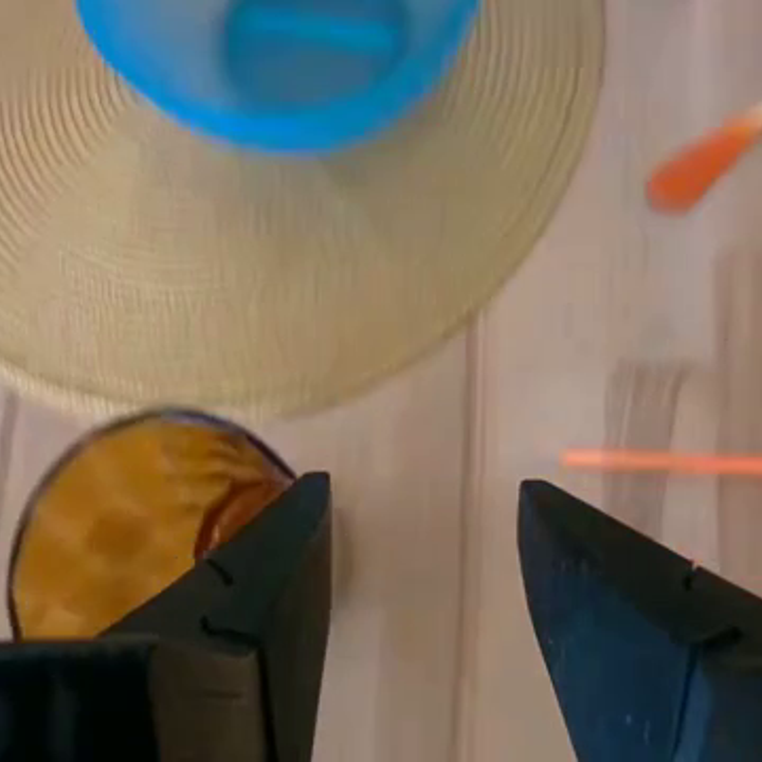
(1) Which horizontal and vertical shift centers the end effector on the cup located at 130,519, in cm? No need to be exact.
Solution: left: 8cm / down: 4cm
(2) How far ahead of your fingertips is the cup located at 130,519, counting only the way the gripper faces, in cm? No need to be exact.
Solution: 7cm
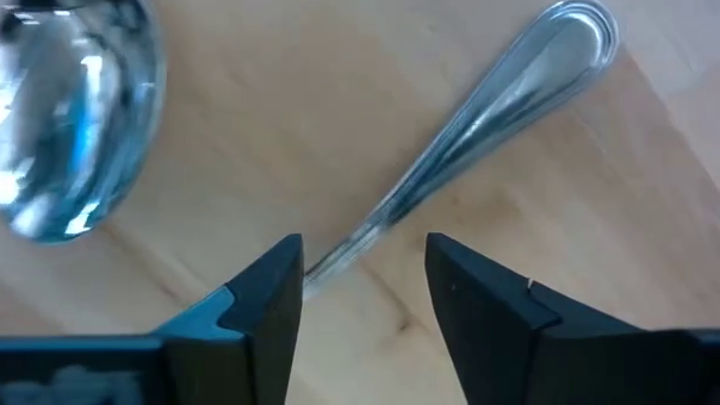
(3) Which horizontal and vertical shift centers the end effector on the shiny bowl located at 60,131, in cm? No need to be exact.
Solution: left: 8cm / up: 4cm
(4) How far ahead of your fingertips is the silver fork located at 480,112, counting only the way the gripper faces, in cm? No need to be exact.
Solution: 1cm
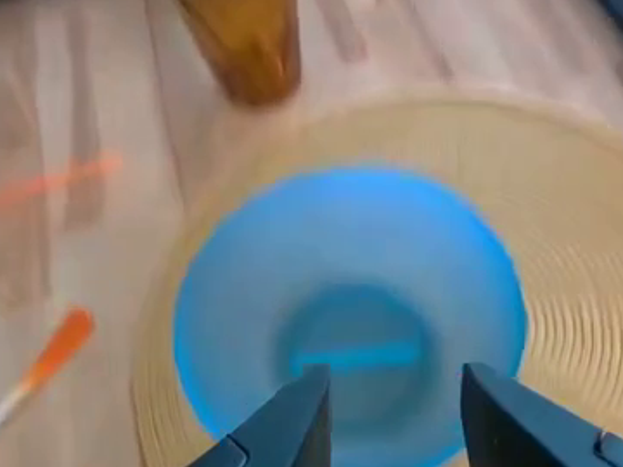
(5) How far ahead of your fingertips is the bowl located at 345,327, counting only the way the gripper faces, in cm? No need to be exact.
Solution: 22cm
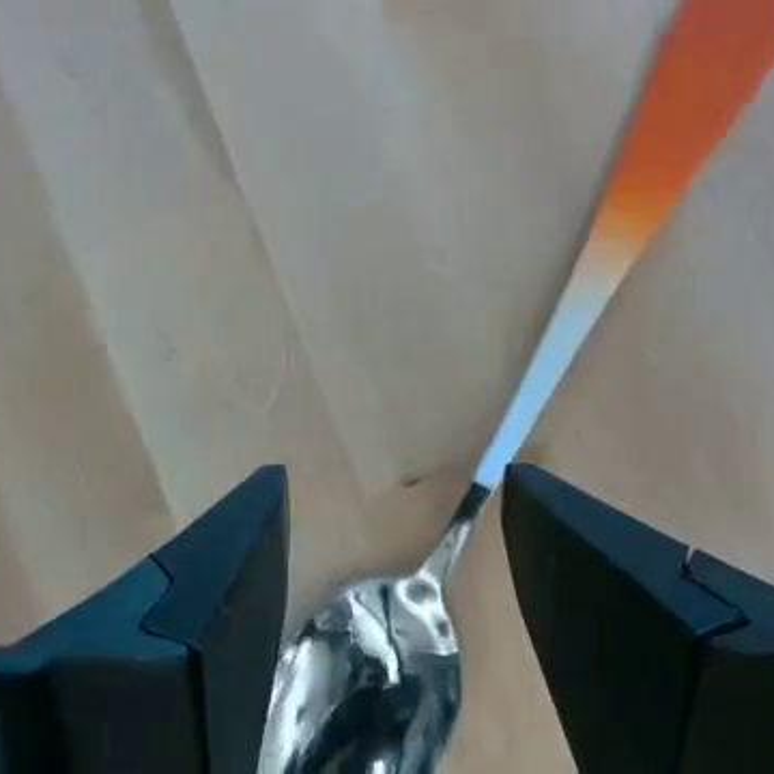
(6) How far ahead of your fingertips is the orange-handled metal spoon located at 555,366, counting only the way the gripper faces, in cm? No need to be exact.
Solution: 4cm
